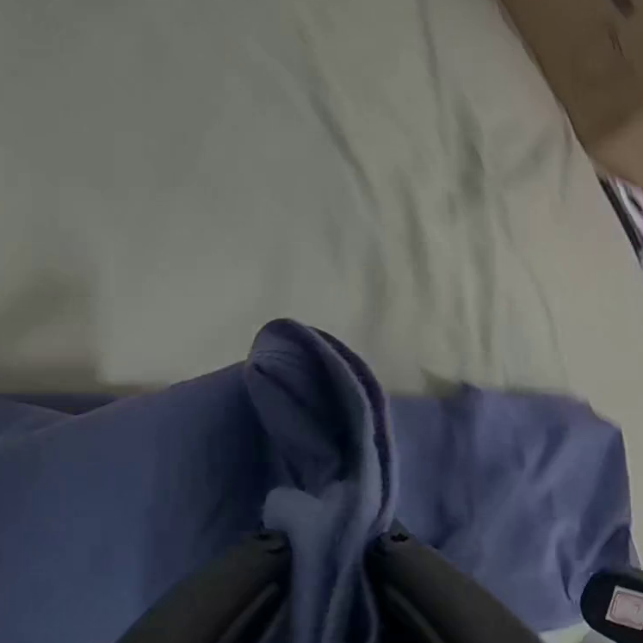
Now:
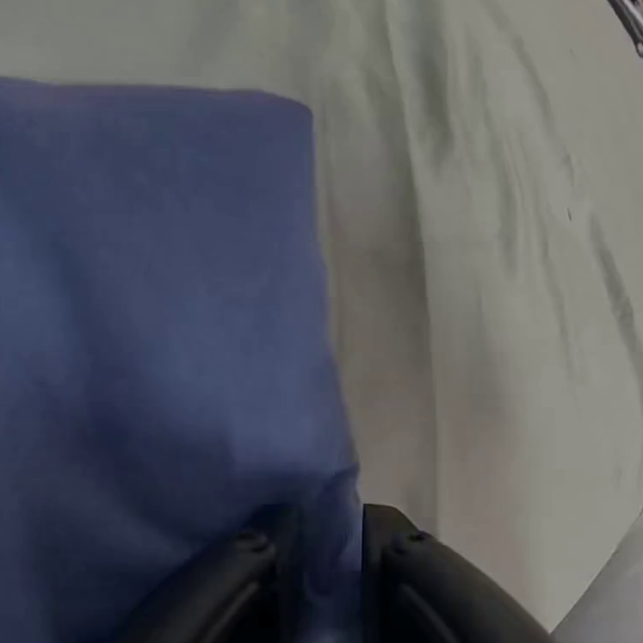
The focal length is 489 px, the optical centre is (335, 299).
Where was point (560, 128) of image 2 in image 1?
[564, 352]
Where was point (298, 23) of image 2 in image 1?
[418, 307]
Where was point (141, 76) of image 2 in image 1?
[348, 345]
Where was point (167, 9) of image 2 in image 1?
[356, 301]
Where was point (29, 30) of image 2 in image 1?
[293, 311]
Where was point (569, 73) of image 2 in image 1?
[576, 304]
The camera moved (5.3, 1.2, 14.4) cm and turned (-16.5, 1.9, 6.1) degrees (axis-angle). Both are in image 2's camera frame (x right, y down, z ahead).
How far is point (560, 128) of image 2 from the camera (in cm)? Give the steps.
Same point in image 1: (564, 352)
Lens distortion: too large to triangulate
Depth by eye ≈ 26.7 cm
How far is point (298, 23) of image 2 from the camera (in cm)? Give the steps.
Same point in image 1: (418, 307)
Lens distortion: too large to triangulate
Depth by eye ≈ 16.4 cm
